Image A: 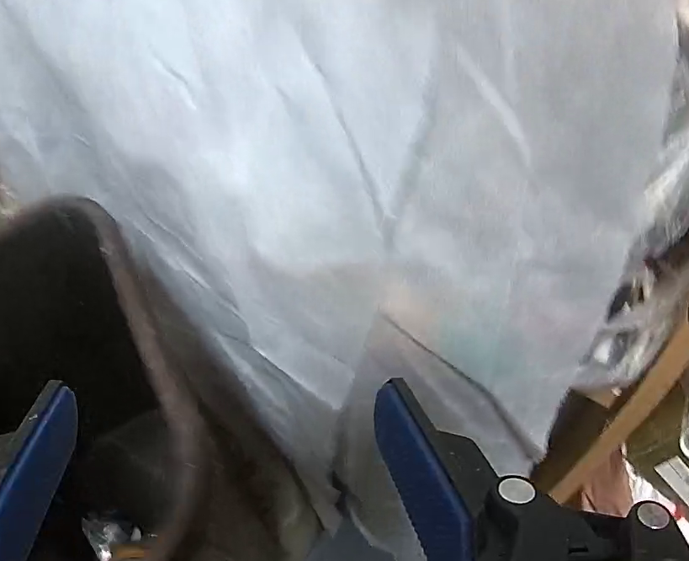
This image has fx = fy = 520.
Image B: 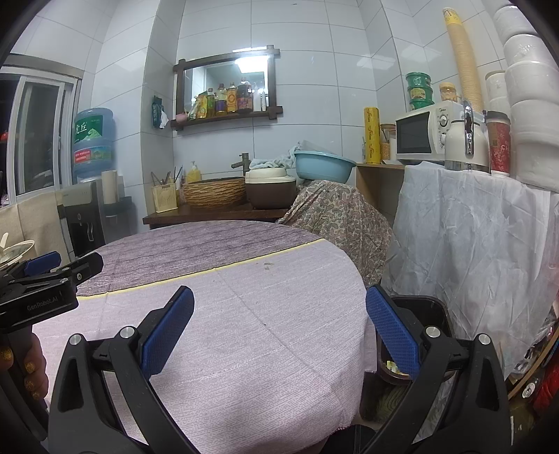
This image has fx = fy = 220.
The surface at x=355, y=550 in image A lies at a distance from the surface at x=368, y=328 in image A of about 22 inches.
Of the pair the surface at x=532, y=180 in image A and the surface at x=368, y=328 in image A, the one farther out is the surface at x=368, y=328 in image A.
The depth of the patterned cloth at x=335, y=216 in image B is 39 inches.
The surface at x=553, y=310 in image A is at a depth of 7 inches.
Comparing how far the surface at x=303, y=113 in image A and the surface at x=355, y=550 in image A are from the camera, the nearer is the surface at x=303, y=113 in image A.
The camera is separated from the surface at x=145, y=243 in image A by 12 inches.
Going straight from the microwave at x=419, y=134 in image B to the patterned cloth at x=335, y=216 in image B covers 22 inches.
